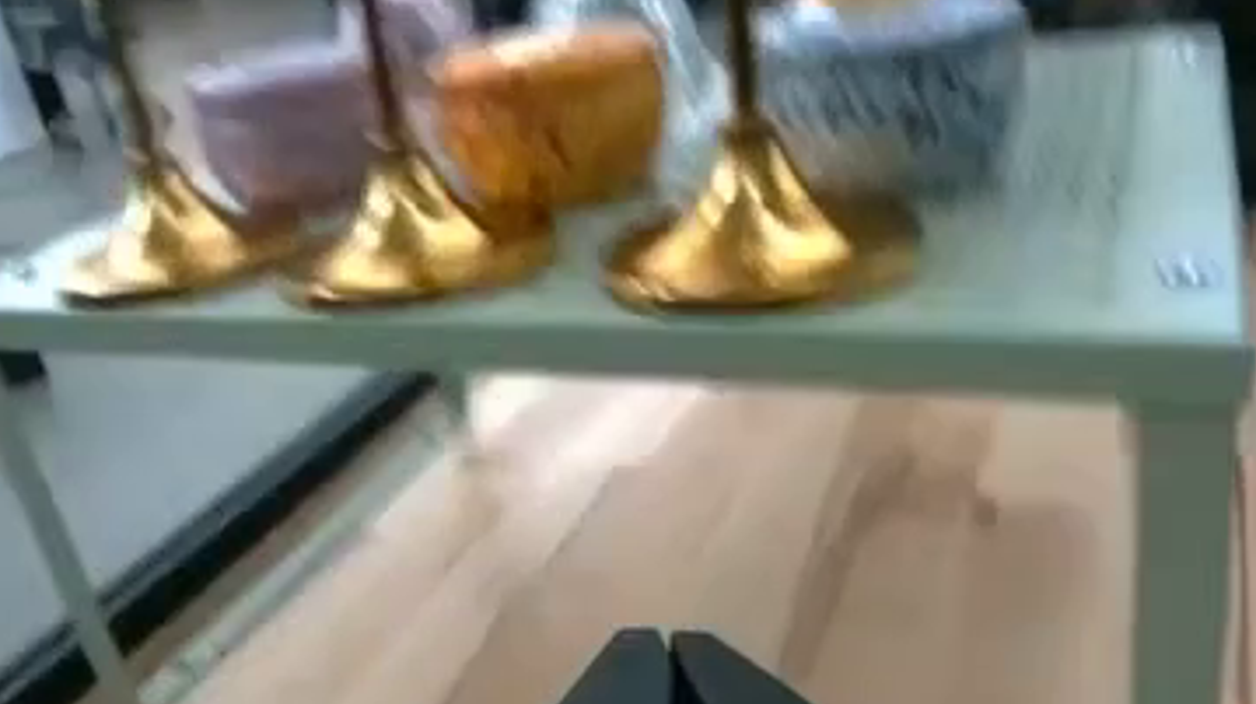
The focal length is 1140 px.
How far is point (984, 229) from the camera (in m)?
0.230
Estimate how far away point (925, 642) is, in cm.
35.6
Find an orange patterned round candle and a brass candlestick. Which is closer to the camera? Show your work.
Orange patterned round candle: at (551, 96), depth ≈ 27.8 cm
Brass candlestick: at (760, 246), depth ≈ 21.3 cm
Comparison: 21.3 < 27.8
Closer: brass candlestick
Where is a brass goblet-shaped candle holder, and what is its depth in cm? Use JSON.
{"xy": [187, 246], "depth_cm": 29.1}
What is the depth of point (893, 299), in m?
0.206
